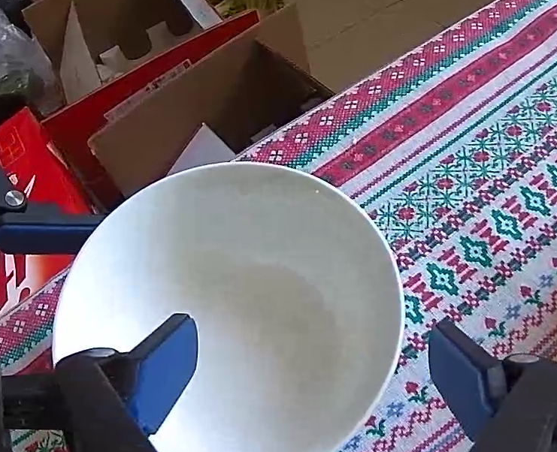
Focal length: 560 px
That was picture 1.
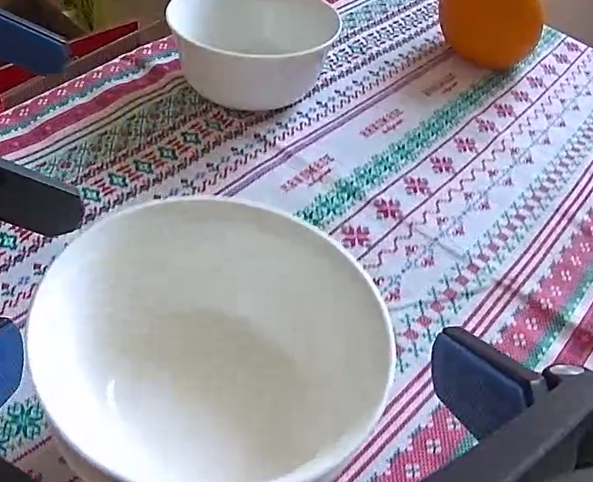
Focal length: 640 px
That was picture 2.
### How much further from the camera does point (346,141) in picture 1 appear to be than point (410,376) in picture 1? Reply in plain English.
Around 5.9 cm deeper.

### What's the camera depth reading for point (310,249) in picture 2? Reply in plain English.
Depth: 22.3 cm.

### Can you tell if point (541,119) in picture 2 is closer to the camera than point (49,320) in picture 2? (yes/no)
no

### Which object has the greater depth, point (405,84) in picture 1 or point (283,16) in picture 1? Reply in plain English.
Point (283,16) in picture 1 is farther.

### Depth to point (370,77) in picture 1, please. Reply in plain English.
Estimated at 27.1 cm.

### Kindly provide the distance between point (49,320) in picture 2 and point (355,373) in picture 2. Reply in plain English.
Close to 9.7 cm.

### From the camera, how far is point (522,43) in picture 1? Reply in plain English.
About 26.2 cm.

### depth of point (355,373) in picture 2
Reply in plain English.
That's 20.0 cm.

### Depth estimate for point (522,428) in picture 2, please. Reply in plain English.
The camera is 8.0 cm from point (522,428) in picture 2.

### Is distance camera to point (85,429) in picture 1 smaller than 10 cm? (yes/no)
yes

